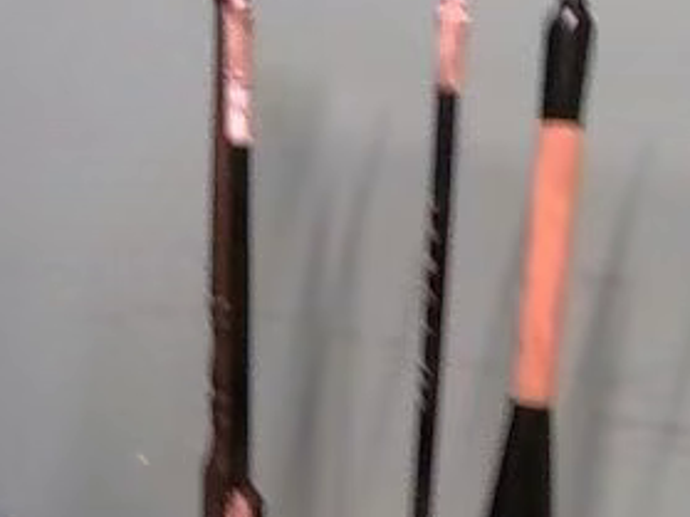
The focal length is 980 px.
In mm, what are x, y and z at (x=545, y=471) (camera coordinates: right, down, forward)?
(63, 67, 299)

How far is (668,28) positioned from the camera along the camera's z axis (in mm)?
404

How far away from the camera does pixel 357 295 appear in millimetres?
506

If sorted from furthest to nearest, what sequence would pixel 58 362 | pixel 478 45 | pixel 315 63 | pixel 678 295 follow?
1. pixel 58 362
2. pixel 315 63
3. pixel 478 45
4. pixel 678 295

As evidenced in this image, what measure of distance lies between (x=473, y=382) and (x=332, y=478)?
109mm

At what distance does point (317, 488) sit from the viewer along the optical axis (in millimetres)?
530

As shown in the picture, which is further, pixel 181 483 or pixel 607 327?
pixel 181 483

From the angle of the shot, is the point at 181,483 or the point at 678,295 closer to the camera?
the point at 678,295

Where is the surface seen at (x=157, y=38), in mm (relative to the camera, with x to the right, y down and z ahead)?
(-104, -120, 556)

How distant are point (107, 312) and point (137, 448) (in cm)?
8.6

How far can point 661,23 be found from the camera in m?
0.41

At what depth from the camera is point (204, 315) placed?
0.55 m

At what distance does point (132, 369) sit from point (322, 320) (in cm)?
14.1

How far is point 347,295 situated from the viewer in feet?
1.67

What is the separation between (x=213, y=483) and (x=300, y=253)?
0.548 ft

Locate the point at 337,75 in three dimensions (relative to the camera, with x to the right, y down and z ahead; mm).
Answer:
(-4, -90, 498)

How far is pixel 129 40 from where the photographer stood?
56.7 centimetres

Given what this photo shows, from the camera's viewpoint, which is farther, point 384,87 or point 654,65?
point 384,87

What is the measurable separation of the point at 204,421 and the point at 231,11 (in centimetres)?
27.4

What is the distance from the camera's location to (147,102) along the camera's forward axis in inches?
22.22

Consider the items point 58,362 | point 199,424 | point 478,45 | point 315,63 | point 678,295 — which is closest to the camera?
point 678,295

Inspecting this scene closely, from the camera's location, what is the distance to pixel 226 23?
0.36 m

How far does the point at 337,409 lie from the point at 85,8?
276 millimetres
